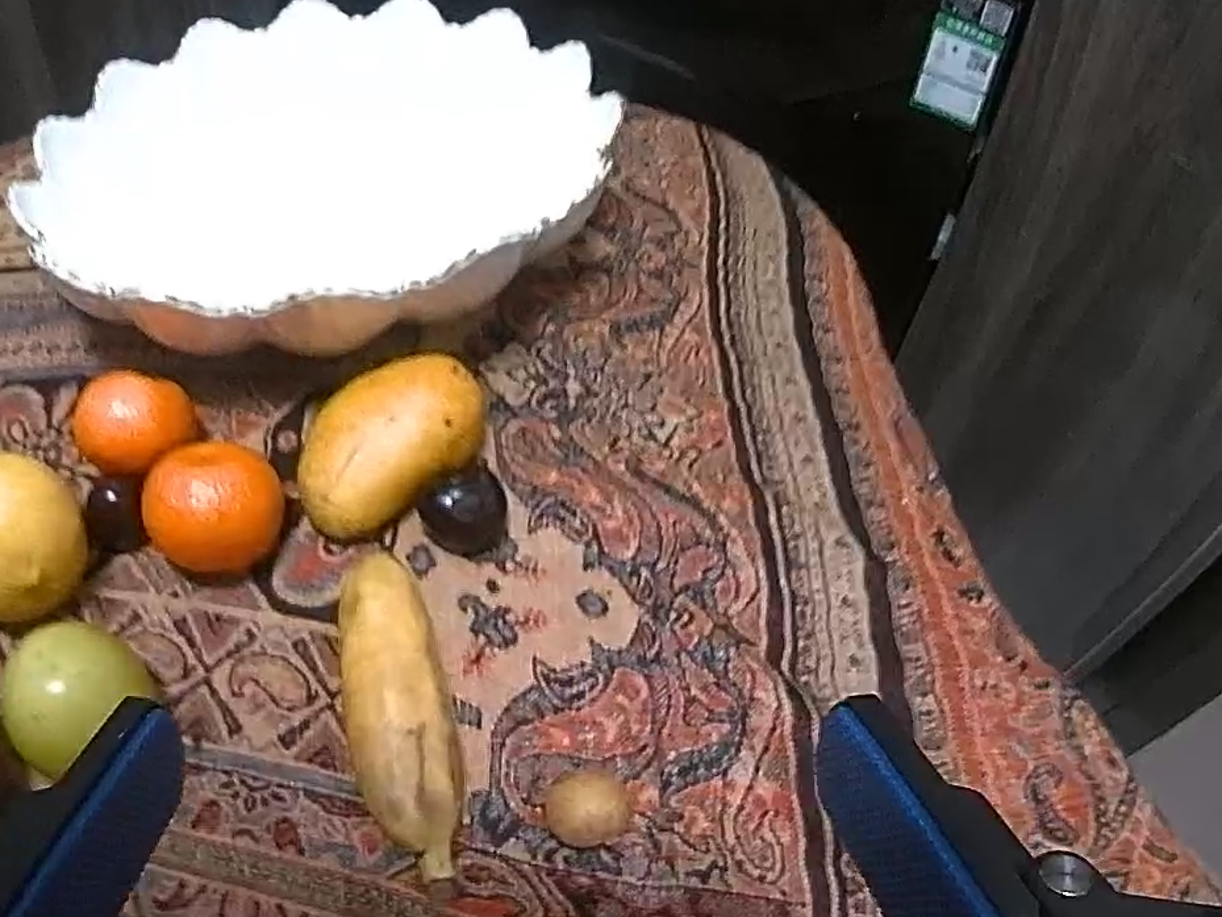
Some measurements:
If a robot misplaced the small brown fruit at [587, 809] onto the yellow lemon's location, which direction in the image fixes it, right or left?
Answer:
right
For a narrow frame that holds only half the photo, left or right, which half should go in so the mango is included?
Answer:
left
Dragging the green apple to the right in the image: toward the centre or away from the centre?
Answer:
toward the centre
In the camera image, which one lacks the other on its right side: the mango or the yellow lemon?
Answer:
the mango
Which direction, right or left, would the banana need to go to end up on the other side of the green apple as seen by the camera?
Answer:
left
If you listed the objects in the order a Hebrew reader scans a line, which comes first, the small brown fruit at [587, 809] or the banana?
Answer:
the small brown fruit
